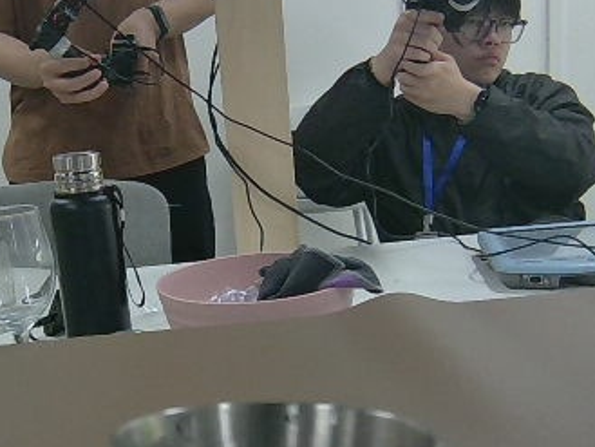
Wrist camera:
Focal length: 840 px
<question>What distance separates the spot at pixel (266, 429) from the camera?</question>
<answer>0.183 m</answer>
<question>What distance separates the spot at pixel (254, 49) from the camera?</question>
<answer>1.214 m</answer>
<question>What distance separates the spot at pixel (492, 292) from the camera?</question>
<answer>1.069 m</answer>
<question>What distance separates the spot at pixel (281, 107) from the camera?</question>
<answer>1.230 m</answer>
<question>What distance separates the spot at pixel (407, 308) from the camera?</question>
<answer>0.639 m</answer>
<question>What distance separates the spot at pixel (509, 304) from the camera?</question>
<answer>0.651 m</answer>
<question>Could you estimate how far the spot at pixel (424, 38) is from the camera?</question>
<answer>1.287 m</answer>
